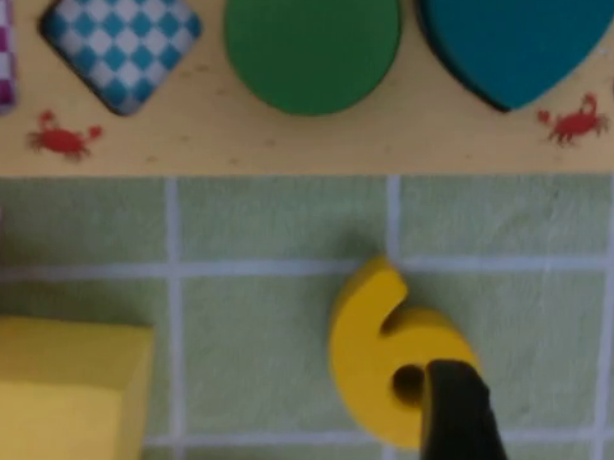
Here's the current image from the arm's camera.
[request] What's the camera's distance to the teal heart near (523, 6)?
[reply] Around 15.3 cm.
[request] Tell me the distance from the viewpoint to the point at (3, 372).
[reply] Around 14.2 cm.
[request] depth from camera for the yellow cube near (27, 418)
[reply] Around 13.9 cm.
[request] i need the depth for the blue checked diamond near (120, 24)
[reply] Around 16.2 cm.
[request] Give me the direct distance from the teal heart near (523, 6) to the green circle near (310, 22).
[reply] Around 4.2 cm.
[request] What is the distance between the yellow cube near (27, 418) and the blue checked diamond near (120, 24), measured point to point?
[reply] Around 8.0 cm.
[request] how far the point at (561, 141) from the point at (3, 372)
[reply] Around 12.0 cm.
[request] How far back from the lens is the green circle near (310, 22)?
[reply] Around 15.0 cm.
